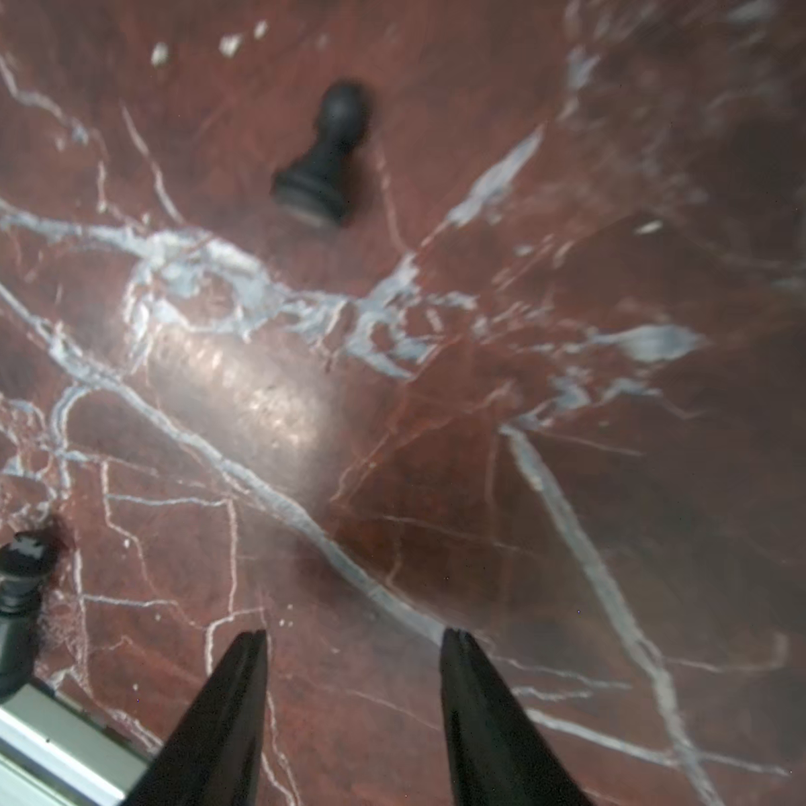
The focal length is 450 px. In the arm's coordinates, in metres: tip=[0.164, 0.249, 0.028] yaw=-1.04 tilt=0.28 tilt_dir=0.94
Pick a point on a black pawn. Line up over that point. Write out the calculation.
Black pawn: pixel (305, 186)
Going straight down, the gripper lands at: (362, 591)
Offset right in the image ~ -0.009 m
Offset up in the image ~ 0.087 m
Image right, in the arm's axes = (cos(yaw), sin(yaw)) = (cos(-1.04), sin(-1.04)) = (0.506, -0.862)
Image up, in the arm's axes = (-sin(yaw), cos(yaw)) = (0.862, 0.506)
Move = offset right * image right + offset up * image up = -0.009 * (0.506, -0.862) + 0.087 * (0.862, 0.506) = (0.070, 0.052) m
New position = tip + move = (0.164, 0.249) + (0.070, 0.052) = (0.234, 0.301) m
Distance to move = sqrt(0.070**2 + 0.052**2) = 0.087 m
Lined up before the move (within 0.02 m)? 0.087 >= 0.02, so no
